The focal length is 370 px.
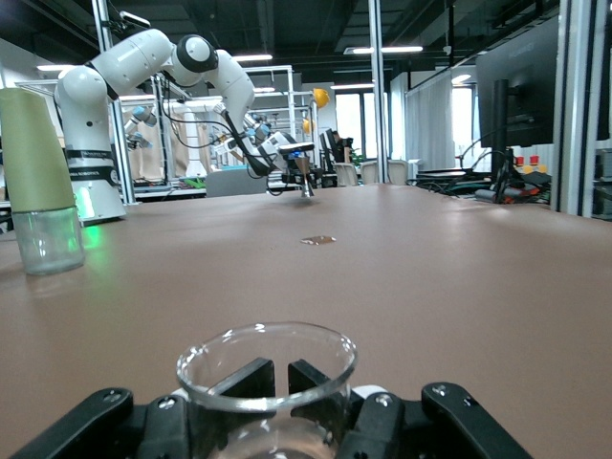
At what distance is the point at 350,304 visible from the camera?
0.314 meters

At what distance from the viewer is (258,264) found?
1.524 feet

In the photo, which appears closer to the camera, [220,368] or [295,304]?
[220,368]

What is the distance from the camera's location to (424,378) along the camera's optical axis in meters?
0.201

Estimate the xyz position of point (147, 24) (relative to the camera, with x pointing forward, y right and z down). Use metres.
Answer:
(1.549, -0.679, -0.873)

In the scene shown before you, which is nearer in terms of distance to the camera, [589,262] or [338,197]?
[589,262]

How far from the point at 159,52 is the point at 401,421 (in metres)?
1.165

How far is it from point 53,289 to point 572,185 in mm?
707

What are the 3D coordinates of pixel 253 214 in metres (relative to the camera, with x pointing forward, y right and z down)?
(0.966, -0.142, -0.042)

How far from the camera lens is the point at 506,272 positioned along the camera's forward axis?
14.45 inches

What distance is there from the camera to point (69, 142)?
94.1 cm

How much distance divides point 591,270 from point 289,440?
0.377 m

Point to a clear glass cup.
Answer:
(266, 367)

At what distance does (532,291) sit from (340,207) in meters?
0.681

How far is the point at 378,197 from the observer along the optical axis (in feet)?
3.908

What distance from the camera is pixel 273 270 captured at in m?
0.435

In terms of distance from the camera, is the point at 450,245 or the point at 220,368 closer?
the point at 220,368

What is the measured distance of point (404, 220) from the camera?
716mm
